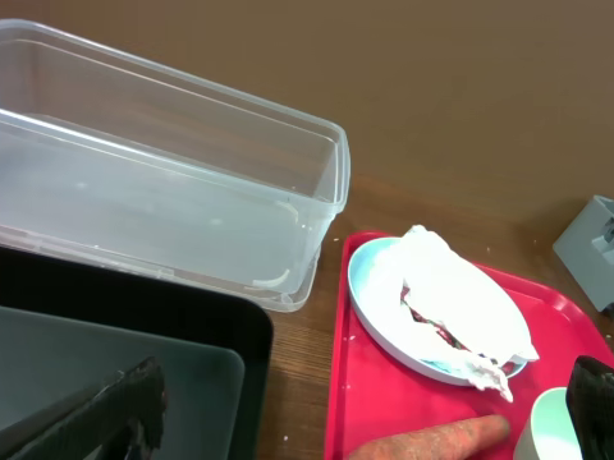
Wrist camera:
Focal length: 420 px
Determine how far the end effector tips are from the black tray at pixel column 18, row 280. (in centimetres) 26.1 centimetres
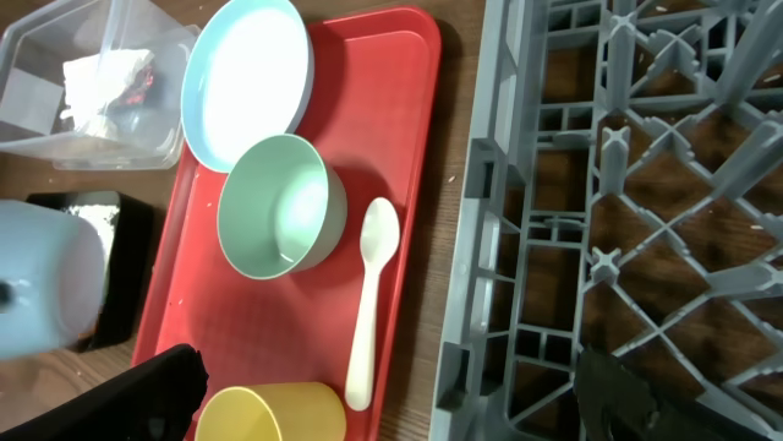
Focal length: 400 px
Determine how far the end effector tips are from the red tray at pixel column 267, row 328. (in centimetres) 28.9 centimetres
